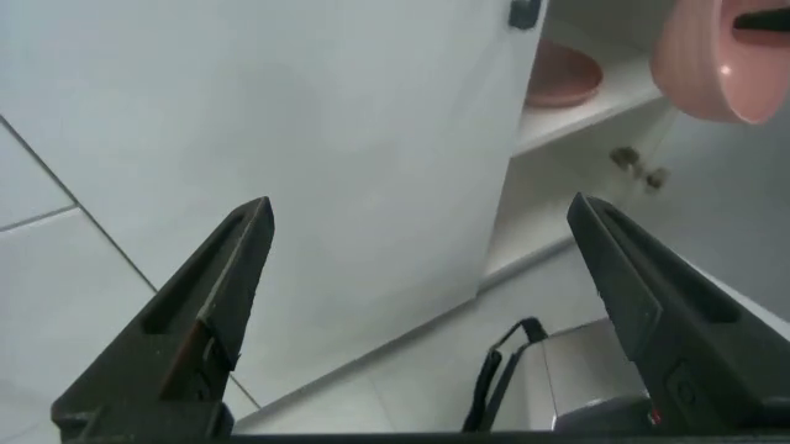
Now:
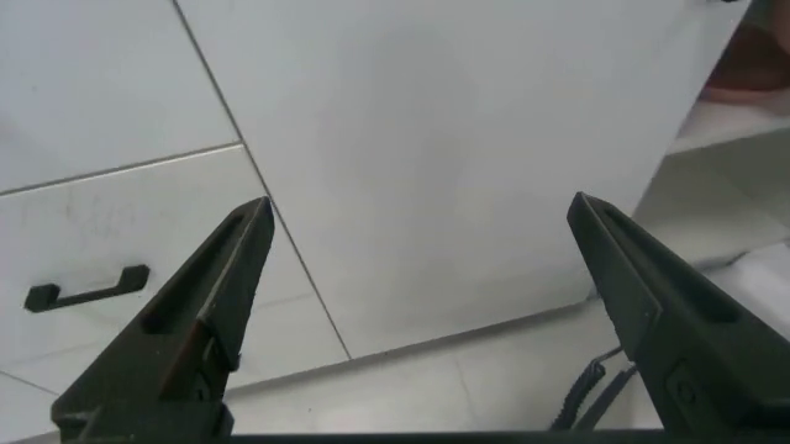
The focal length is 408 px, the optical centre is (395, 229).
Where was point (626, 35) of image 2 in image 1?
[452, 63]
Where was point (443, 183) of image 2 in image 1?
[316, 215]
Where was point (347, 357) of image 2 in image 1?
[256, 407]
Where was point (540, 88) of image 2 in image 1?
[388, 116]
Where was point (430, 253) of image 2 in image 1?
[318, 284]
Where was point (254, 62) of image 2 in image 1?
[81, 124]
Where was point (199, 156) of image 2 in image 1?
[30, 232]
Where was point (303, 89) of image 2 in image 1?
[145, 146]
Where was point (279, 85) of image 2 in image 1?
[116, 145]
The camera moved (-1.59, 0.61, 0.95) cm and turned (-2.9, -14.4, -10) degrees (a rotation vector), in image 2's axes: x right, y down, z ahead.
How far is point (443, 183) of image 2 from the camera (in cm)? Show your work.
Same point in image 1: (316, 215)
Lens distortion: small
With the camera's turn undone = (316, 215) rotated by (2.9, 14.4, 10) degrees = (424, 190)
Parallax in x = 424 - 443 = -19 px
Pixels from centre = 424 - 395 = 29 px
Depth = (focal length * move right - pixels from centre * move ahead) / parallax = (408 * (-1.59) - 29 * 0.95) / (-19) = (-648.72 - 27.55) / (-19) = -676.27 / (-19) = 35.6 cm
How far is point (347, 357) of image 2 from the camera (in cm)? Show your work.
Same point in image 1: (256, 407)
Lens distortion: small
With the camera's turn undone = (256, 407) rotated by (2.9, 14.4, 10) degrees = (340, 357)
Parallax in x = 340 - 347 = -7 px, too small to triangulate
Depth ≈ 59.4 cm
